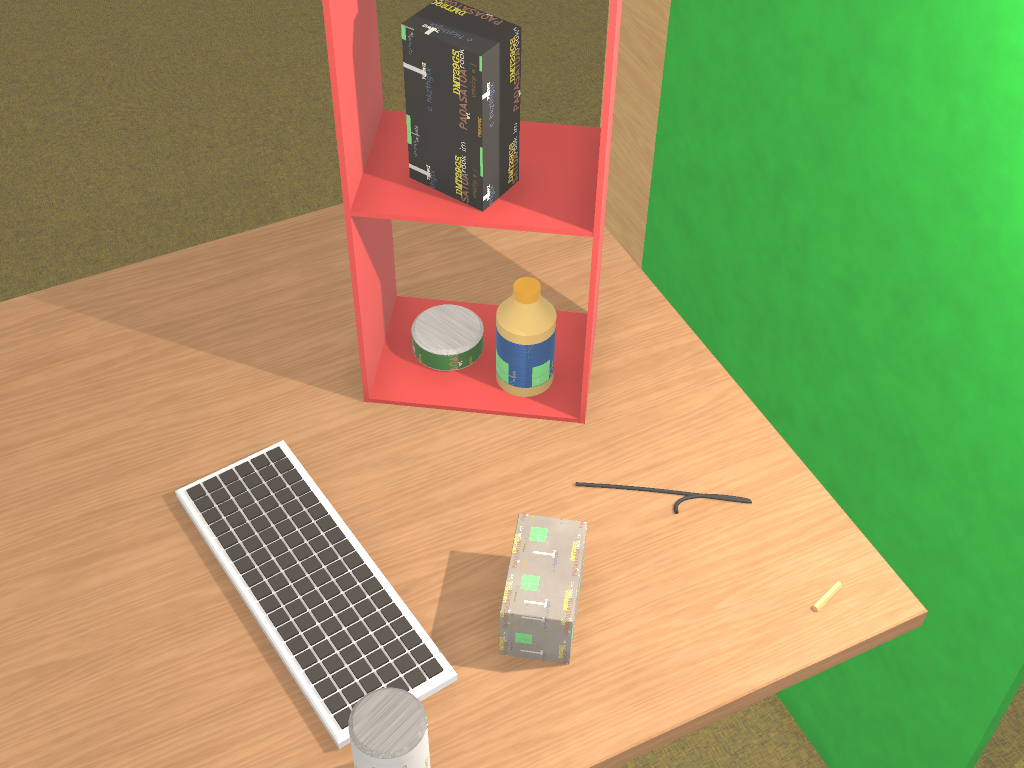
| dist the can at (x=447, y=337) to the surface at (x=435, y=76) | 0.4 m. |
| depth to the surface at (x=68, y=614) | 1.3 m. |
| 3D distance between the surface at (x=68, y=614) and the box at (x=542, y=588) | 0.5 m. |
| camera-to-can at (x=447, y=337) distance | 1.5 m. |
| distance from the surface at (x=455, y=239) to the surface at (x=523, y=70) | 1.9 m. |
